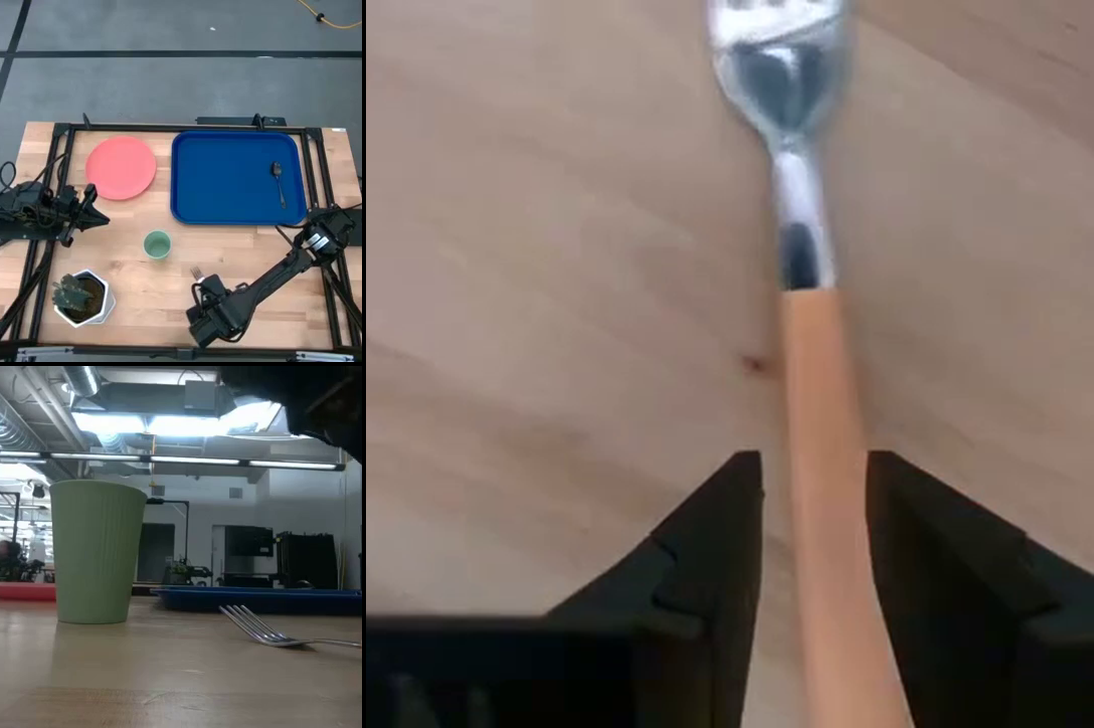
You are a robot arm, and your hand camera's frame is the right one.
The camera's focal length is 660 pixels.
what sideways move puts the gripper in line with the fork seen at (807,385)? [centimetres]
Left 0.1 cm.
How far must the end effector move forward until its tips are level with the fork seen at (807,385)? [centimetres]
1.6 cm.
